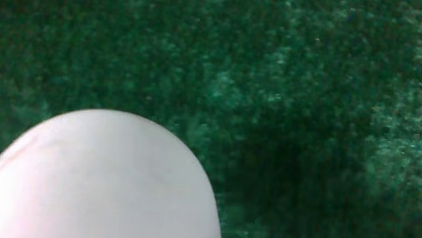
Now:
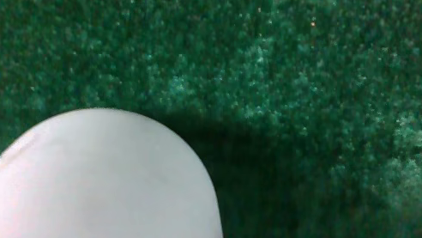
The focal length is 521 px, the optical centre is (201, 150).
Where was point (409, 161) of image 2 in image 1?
[380, 137]
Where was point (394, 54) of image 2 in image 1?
[371, 62]
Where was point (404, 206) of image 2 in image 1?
[376, 170]
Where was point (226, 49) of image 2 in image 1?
[258, 53]
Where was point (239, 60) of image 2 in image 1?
[266, 61]
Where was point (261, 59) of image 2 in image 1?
[281, 61]
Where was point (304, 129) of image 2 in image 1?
[308, 111]
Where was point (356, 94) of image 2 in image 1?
[345, 88]
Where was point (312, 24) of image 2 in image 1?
[316, 39]
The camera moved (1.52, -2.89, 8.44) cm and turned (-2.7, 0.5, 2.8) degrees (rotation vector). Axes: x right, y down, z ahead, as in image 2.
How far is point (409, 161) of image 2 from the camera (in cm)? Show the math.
Same point in image 1: (380, 137)
Lens distortion: small
Corrected for the turn = (380, 137) rotated by (2.7, -0.5, -2.8) degrees = (374, 104)
Disparity in y = 104 - 161 = -57 px
Pixels from centre = 104 - 150 = -46 px
Depth = (focal length * move down - pixels from centre * move ahead) / disparity = (521 * (-2.89) - (-46) * 8.44) / (-57) = (-1505.69 - (-388.24)) / (-57) = -1117.45 / (-57) = 19.6 cm
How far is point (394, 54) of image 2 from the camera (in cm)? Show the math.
Same point in image 1: (371, 62)
Lens distortion: small
Corrected for the turn = (371, 62) rotated by (2.7, -0.5, -2.8) degrees = (362, 29)
Disparity in x = 362 - 394 = -32 px
Pixels from centre = 362 - 201 = 161 px
Depth = (focal length * move right - pixels from centre * move ahead) / disparity = (521 * 1.52 - 161 * 8.44) / (-32) = (791.92 - 1358.84) / (-32) = -566.92 / (-32) = 17.7 cm
